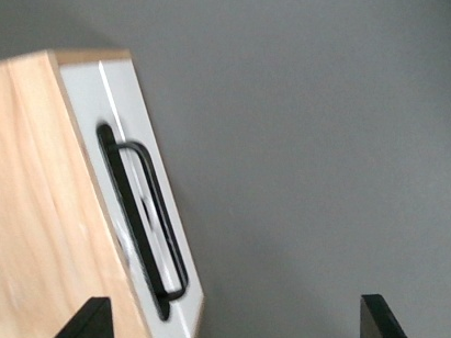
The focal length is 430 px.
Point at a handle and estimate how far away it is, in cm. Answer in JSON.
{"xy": [111, 147], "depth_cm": 38.0}
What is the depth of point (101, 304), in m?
0.143
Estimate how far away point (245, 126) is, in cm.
54.3
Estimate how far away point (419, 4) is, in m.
0.507
